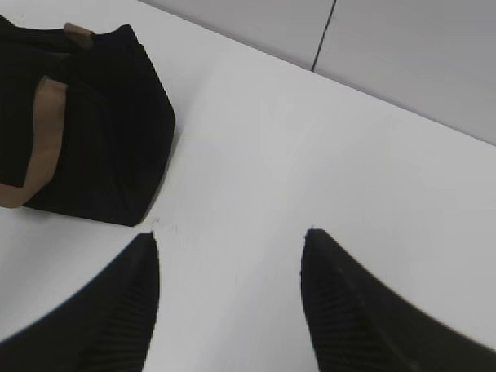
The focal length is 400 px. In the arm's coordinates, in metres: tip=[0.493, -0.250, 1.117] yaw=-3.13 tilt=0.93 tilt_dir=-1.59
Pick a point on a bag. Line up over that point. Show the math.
Bag: pixel (79, 122)
Spot straight below the gripper: (215, 361)
Offset right in the image ≈ -0.126 m
Offset up in the image ≈ 0.186 m
Image right, in the arm's axes = (cos(yaw), sin(yaw)) = (cos(-3.13), sin(-3.13)) = (-1.000, -0.012)
Image up, in the arm's axes = (-sin(yaw), cos(yaw)) = (0.012, -1.000)
Move = offset right * image right + offset up * image up = -0.126 * (-1.000, -0.012) + 0.186 * (0.012, -1.000) = (0.128, -0.184) m
New position = tip + move = (0.493, -0.250) + (0.128, -0.184) = (0.621, -0.434) m
Length of the move = sqrt(0.128^2 + (-0.184)^2) = 0.224 m
Lined up to begin with (within 0.02 m)? 0.224 >= 0.02, so no
